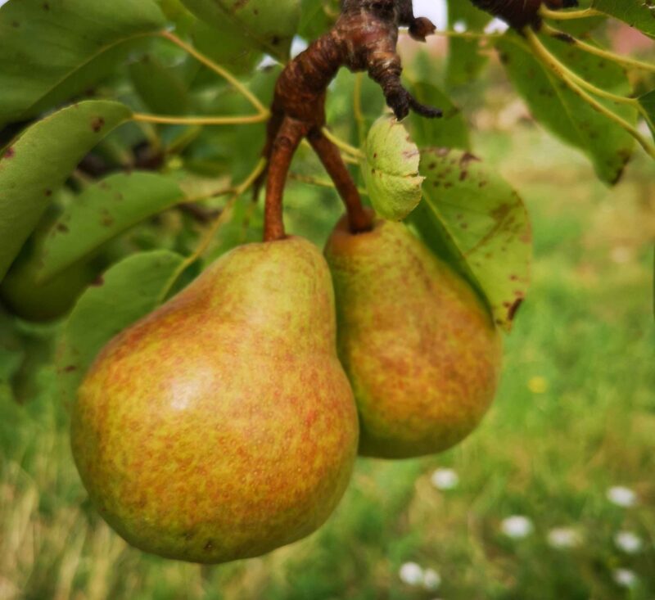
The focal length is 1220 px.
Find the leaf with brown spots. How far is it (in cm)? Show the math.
Pixel: (476, 227)
Endpoints: (434, 148), (517, 307)
Apparent span = sqrt((517 - 434)^2 + (307 - 148)^2) = 179 px
Real span ≈ 5.4 cm
Depth = focal length * real span / apparent span = 1220 * 5.4 / 179 = 36.8 cm
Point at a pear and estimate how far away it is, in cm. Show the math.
Pixel: (223, 412)
Endpoints: (147, 549), (312, 245)
Apparent span = sqrt((312 - 147)^2 + (549 - 245)^2) = 346 px
Real span ≈ 9.1 cm
Depth = focal length * real span / apparent span = 1220 * 9.1 / 346 = 32.1 cm
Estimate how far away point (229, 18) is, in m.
0.343
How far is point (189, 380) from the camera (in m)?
0.317
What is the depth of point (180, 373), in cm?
31.9
